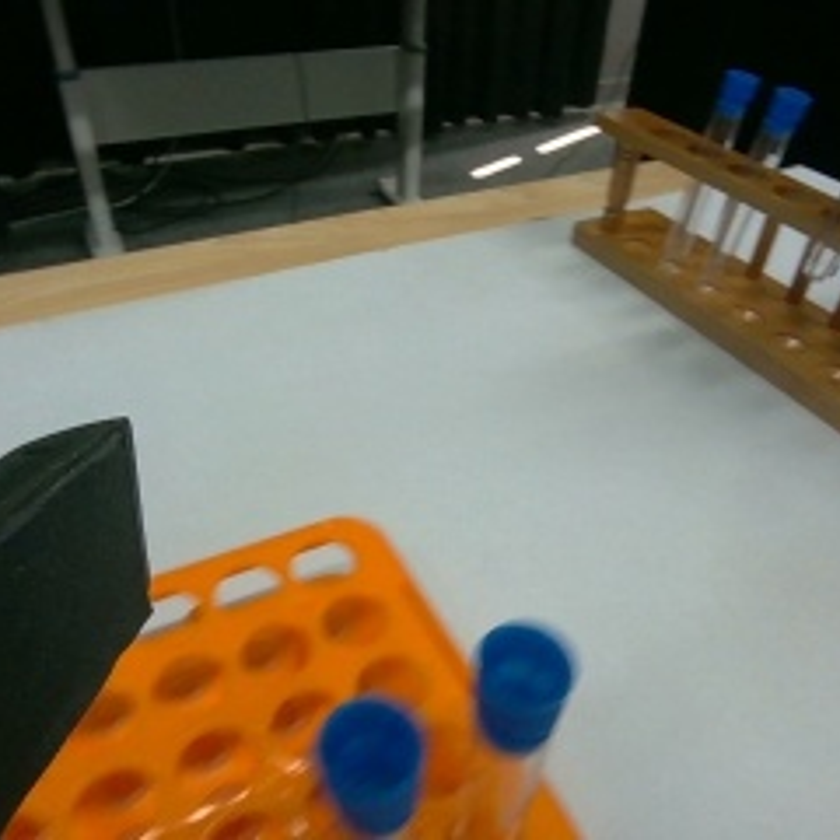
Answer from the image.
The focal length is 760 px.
Q: left or right: which way does the blue-capped test tube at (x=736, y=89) go to reach the blue cap at (x=526, y=670)?
A: Left.
Q: On screen, must the blue-capped test tube move down or up to reach the blue cap at (x=526, y=670)?
A: Down.
Q: With fingers that open to 3 cm, is the blue cap at (x=526, y=670) narrow enough for the gripper to close around it?
A: Yep.
Q: Would a robot that picked up the blue cap at (x=526, y=670) and carried it to the blue-capped test tube need to move it farther from the camera or closer to the camera?
A: Farther.
